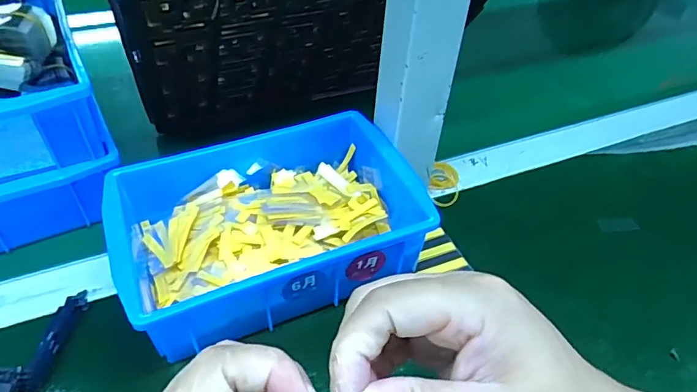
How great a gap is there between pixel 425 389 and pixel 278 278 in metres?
0.143

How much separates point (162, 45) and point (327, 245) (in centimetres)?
18.1

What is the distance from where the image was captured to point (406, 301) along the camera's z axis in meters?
0.170

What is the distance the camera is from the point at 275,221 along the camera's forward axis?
1.162 feet

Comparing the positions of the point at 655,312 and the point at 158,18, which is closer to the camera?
the point at 158,18

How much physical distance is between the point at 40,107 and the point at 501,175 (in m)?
0.368

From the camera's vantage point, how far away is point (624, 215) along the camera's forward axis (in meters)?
0.417

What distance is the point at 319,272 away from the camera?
307mm

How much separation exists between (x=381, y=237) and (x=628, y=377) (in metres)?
0.184

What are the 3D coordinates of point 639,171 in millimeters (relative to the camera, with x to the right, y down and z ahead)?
(276, -23, 461)

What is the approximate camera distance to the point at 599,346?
33.2 cm

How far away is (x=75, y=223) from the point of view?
0.378 m

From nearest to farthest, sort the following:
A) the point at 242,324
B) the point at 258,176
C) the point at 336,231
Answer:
1. the point at 242,324
2. the point at 336,231
3. the point at 258,176

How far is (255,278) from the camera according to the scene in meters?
0.284

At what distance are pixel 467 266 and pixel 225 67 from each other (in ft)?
0.822

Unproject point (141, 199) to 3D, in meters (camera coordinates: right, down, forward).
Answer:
(-0.154, 0.003, 0.362)

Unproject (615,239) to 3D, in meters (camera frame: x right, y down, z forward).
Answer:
(0.222, 0.036, 0.405)

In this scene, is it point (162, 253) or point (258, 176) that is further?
point (258, 176)

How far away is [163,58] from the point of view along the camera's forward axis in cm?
36.2

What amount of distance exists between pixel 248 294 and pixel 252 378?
133mm

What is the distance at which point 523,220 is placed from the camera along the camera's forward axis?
1.345 feet

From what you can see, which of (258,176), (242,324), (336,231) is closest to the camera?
(242,324)

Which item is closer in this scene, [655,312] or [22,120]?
[22,120]
